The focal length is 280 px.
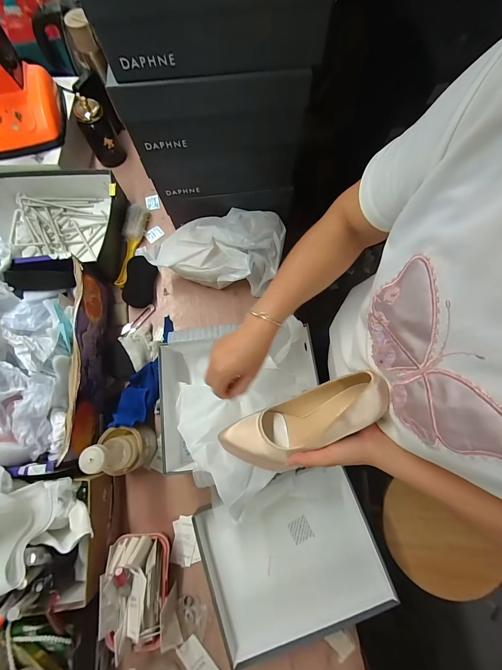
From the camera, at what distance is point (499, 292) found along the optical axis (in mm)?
198

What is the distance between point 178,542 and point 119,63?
2.579 feet

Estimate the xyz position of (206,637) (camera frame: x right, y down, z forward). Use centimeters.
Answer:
(-8.0, 54.3, 51.2)

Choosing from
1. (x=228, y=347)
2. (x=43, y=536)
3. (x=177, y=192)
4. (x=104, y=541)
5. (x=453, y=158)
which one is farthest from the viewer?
(x=177, y=192)

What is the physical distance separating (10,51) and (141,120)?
48.2 cm

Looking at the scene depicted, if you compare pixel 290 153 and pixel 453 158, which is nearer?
pixel 453 158

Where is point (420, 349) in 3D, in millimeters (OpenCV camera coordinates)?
(155, 13, 261)

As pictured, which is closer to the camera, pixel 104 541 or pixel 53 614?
pixel 53 614

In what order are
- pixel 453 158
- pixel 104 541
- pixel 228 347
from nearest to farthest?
pixel 453 158 < pixel 228 347 < pixel 104 541

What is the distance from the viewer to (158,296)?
0.704 meters

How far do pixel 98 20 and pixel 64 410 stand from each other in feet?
1.866

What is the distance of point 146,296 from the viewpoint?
699mm

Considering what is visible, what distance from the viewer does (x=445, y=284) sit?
0.227 meters

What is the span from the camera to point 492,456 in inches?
8.73

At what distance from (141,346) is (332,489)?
0.494 metres

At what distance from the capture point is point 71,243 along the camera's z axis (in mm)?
724

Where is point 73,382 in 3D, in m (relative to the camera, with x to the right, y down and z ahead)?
(-0.313, 0.083, 0.503)

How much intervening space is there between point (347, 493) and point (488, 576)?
1.143 ft

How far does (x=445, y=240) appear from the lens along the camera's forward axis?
225mm

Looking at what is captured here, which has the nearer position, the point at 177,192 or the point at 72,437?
the point at 72,437

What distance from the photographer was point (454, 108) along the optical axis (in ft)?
0.721

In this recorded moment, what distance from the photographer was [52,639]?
419mm

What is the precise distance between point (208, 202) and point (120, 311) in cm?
33.0
